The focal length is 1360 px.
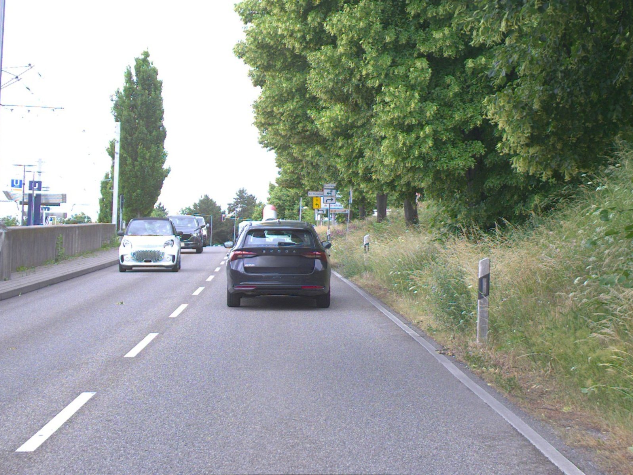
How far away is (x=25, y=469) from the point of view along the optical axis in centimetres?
833

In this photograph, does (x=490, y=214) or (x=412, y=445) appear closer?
(x=412, y=445)

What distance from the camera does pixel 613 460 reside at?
8.72 meters

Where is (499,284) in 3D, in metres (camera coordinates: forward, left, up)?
(16.98, -2.29, -0.58)

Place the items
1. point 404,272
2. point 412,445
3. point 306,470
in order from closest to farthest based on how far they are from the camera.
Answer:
point 306,470 < point 412,445 < point 404,272

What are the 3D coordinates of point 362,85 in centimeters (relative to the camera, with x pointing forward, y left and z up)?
(2581, -88, 287)

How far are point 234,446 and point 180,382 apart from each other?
3619 mm

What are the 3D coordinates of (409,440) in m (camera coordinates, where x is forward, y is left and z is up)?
(9.52, -0.65, -1.41)

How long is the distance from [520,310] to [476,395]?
4.00 m

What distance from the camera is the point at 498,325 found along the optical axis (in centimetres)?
1564

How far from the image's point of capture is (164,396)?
11.6 meters

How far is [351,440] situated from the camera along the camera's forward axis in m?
9.44

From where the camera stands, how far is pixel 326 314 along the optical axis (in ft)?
71.2

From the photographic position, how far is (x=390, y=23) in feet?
83.8

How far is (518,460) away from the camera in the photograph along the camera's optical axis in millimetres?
8722

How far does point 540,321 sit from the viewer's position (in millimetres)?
15714

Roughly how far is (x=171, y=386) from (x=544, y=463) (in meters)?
4.65

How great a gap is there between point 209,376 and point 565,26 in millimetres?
4922

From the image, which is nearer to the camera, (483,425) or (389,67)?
(483,425)

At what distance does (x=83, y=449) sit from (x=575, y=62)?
25.9ft

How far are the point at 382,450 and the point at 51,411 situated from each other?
301 cm

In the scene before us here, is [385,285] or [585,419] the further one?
[385,285]

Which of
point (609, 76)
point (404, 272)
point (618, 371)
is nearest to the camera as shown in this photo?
point (618, 371)
